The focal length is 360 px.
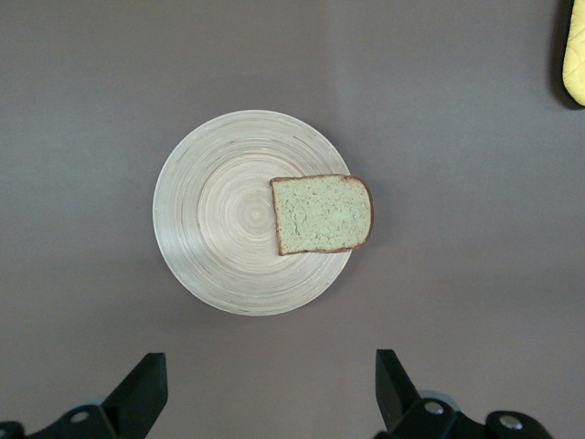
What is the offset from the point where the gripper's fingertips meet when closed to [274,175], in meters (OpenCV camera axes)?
(-0.021, -0.135, 0.372)

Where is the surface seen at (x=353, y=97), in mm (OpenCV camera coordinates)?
(87, -189, 529)

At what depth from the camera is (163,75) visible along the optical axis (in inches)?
21.08

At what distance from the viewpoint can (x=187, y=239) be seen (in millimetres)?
541

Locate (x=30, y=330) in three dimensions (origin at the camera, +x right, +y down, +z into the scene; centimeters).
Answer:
(-44.2, 17.9, 58.6)

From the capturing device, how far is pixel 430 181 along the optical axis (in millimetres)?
537

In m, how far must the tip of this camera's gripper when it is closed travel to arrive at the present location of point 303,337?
0.43

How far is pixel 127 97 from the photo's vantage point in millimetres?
541

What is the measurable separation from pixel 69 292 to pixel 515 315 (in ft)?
2.36

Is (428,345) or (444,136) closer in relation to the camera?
(444,136)

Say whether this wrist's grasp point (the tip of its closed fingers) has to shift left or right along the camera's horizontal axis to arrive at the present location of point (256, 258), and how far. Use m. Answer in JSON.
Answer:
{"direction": "left", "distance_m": 0.050}

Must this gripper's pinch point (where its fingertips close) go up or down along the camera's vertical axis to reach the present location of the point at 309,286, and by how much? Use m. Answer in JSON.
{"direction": "down", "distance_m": 0.032}

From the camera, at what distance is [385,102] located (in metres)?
0.53

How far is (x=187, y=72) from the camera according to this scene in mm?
534

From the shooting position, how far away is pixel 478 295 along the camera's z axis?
1.809 ft

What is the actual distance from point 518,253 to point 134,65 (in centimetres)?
65.5

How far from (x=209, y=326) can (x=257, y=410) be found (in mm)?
163

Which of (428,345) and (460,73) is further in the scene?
(428,345)

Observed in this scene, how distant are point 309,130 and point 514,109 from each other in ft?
1.01

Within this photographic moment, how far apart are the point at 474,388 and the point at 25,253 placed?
0.76 metres

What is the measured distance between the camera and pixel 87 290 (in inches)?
22.67

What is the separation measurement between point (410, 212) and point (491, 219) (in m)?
0.12

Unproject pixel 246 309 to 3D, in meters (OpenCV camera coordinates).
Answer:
(-0.074, 0.130, 0.537)

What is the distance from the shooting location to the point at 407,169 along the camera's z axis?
1.762 feet

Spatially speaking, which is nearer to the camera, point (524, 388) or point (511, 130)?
point (511, 130)
